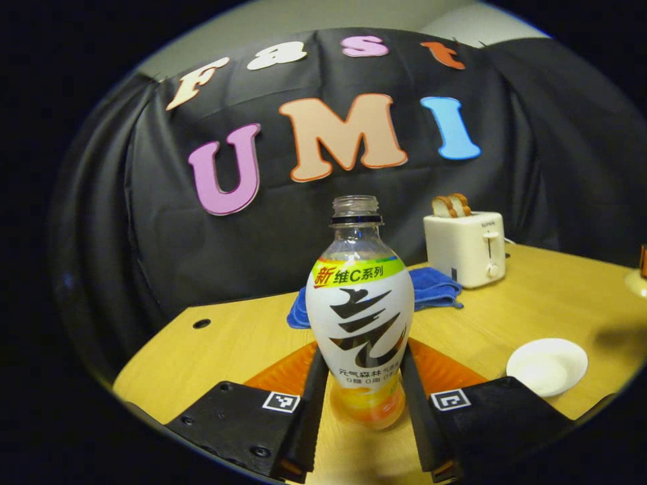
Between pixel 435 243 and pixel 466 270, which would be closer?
pixel 466 270

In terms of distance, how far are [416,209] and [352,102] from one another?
44.7 centimetres

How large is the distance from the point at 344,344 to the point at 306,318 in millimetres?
309

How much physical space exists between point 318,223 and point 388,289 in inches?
20.92

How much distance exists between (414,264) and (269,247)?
0.437 meters

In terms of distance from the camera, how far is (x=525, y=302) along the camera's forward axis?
23.3cm

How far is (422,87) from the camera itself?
0.529 meters

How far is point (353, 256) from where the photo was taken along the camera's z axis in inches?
3.80

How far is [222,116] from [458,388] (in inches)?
34.02

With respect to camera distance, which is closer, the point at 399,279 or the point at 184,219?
the point at 399,279

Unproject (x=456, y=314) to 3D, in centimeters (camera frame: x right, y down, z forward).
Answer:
(21.0, 13.6, 28.2)

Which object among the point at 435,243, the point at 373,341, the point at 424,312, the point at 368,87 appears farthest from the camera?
the point at 368,87

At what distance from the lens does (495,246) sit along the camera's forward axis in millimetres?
314

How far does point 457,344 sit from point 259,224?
577 mm

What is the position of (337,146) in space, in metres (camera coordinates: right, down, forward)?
(0.029, -0.314, 0.565)

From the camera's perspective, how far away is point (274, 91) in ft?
1.782

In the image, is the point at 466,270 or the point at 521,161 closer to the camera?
the point at 466,270

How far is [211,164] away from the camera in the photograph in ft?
1.931

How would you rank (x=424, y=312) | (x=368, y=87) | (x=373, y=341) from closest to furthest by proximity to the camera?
1. (x=373, y=341)
2. (x=424, y=312)
3. (x=368, y=87)

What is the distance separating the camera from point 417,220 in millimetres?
594

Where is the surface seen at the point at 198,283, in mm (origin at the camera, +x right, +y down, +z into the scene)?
(-421, 148, 617)

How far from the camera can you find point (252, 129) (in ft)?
1.853

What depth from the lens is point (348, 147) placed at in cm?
56.6
